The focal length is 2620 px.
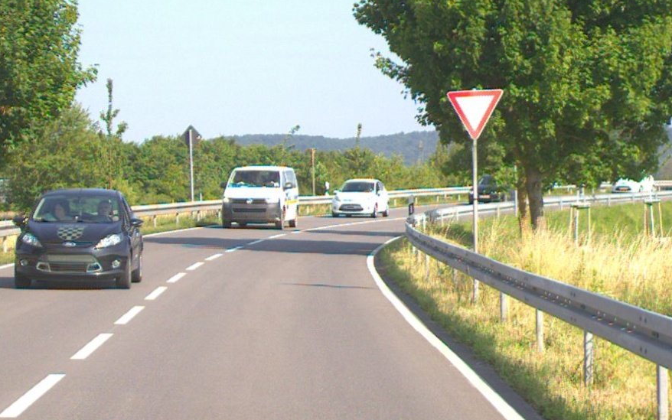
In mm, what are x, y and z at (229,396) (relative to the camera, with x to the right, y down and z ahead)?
(-759, 1324, 18692)

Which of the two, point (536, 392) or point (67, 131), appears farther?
point (67, 131)

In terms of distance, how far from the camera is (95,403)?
1796cm

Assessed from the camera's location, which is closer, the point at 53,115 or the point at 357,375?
the point at 357,375

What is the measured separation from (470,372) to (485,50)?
3443cm

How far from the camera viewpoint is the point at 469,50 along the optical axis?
5677 cm

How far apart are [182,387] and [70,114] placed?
4165 centimetres

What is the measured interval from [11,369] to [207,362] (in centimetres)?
193

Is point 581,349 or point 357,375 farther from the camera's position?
point 581,349

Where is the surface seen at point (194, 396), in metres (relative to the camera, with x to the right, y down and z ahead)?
(-1.01, 1.32, 18.69)

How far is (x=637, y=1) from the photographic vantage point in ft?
188

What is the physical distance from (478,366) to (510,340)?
7.81ft

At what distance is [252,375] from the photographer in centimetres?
2072

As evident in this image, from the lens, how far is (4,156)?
60.9 m

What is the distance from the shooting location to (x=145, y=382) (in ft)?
64.3

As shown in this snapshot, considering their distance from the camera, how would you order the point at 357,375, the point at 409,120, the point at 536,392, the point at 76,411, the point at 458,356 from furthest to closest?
the point at 409,120, the point at 458,356, the point at 357,375, the point at 536,392, the point at 76,411

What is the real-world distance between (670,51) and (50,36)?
13.9 m

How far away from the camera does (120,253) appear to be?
127 feet

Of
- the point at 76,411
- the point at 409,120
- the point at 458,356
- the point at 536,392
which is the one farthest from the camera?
the point at 409,120

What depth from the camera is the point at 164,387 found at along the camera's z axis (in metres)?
19.3

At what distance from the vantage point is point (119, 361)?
73.3ft

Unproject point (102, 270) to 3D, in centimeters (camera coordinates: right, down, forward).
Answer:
(-347, 90, 3892)

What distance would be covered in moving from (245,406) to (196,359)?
179 inches
